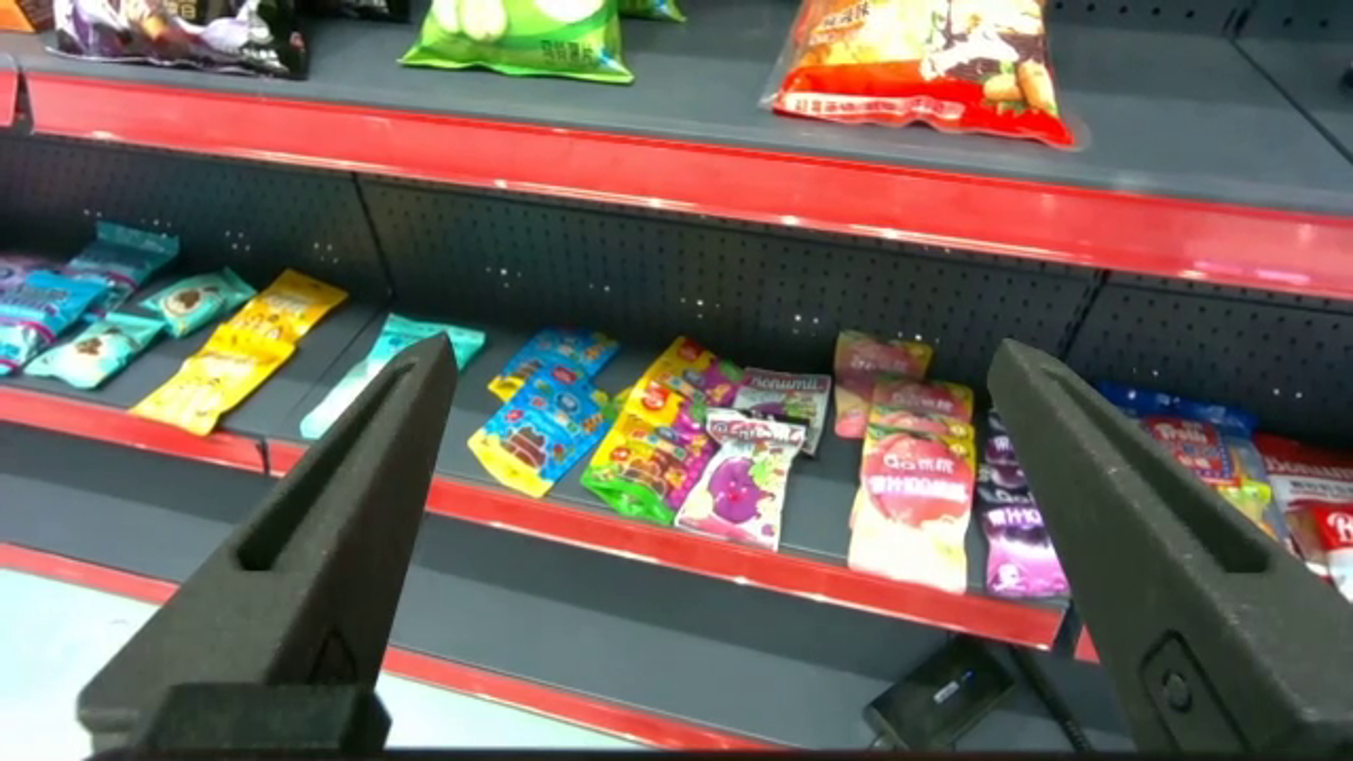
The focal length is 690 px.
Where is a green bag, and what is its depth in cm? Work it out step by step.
Position in the image: (519, 39)
Edge pixels: (417, 41), (618, 41)
Size in pixels = 618 - 417 = 201 px
Actual size ≈ 14.1 cm
Distance = focal length · actual size / size in pixels = 690 · 14.1 / 201 = 48.4 cm
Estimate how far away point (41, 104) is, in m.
0.49
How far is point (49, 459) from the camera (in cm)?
123.7
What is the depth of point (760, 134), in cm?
40.2
